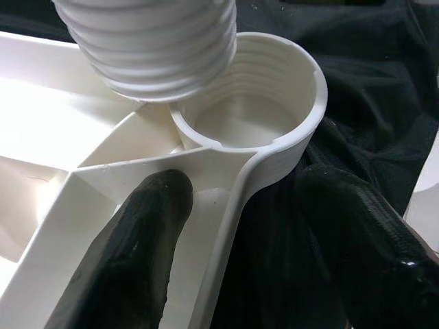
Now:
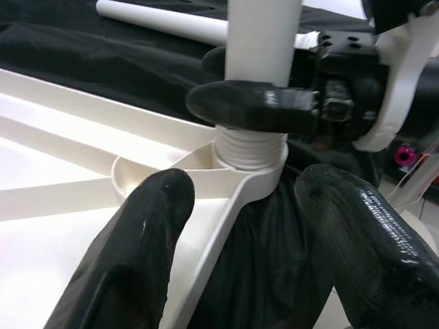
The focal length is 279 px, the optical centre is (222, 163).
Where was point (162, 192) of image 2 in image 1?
on the gripper
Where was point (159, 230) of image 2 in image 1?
on the gripper
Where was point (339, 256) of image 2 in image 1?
on the gripper
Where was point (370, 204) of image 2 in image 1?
on the gripper
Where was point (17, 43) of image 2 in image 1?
out of view
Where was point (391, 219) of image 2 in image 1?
on the gripper
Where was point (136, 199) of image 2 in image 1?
on the gripper
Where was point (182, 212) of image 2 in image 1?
on the gripper
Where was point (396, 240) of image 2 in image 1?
on the gripper
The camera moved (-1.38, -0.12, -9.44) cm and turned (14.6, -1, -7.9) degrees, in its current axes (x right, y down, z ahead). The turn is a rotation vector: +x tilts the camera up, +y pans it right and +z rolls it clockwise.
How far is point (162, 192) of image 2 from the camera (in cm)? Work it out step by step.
Match in image 1: it moves with the camera, so can't triangulate
Depth by eye: about 7.8 cm
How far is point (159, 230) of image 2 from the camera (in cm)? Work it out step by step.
Match in image 1: it moves with the camera, so can't triangulate
Depth by eye: about 6.7 cm
